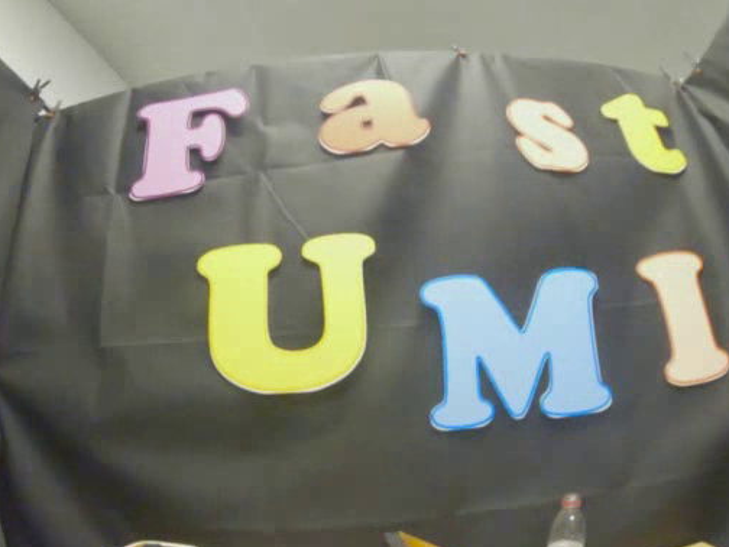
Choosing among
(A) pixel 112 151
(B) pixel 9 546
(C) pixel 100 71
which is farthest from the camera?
(C) pixel 100 71

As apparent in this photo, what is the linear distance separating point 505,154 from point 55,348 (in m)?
1.157

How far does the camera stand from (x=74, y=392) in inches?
31.37

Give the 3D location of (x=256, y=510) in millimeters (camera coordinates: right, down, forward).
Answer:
(-184, 493, 731)

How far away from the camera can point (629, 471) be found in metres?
0.725

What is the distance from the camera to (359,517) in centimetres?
73.0

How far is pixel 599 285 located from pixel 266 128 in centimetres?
88.6

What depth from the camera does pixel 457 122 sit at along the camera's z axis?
1112 mm

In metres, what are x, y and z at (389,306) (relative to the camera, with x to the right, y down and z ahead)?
(0.050, 0.070, 0.890)

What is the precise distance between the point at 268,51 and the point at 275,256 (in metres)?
2.410

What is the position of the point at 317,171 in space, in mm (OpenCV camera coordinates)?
(-100, -269, 1045)

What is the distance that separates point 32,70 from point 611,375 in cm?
281.5

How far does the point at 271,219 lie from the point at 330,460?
1.901 feet

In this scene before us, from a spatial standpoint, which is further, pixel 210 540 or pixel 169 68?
pixel 169 68

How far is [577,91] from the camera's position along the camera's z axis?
1.174 m

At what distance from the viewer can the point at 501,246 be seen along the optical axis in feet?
3.113

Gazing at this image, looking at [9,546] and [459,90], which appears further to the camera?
[459,90]

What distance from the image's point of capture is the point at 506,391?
2.674 feet

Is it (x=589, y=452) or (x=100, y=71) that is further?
(x=100, y=71)

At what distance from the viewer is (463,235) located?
962 mm

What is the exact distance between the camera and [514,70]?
121.8 centimetres

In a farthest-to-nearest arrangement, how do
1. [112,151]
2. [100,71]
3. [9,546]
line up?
[100,71], [112,151], [9,546]

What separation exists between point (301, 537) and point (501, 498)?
1.253 ft
